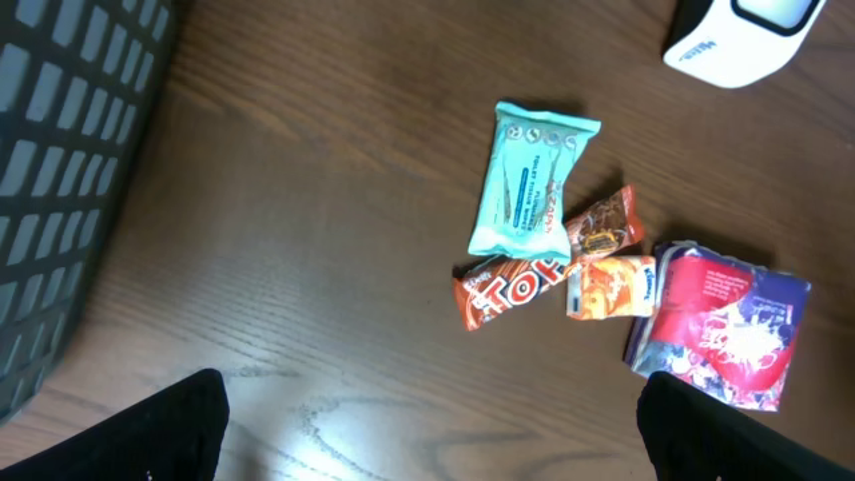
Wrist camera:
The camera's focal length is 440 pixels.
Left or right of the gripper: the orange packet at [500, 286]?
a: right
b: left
a
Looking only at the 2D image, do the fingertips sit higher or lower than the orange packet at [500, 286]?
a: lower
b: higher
a
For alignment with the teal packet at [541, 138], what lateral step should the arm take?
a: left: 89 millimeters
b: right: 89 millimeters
b
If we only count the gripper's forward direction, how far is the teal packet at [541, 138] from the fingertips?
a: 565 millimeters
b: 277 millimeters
b
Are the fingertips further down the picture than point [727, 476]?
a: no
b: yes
a
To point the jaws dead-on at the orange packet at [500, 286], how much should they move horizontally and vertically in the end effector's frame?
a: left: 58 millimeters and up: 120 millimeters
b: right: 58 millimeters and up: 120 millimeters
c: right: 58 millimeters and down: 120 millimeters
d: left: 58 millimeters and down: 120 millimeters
c
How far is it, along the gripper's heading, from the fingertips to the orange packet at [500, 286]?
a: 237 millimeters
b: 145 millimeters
a
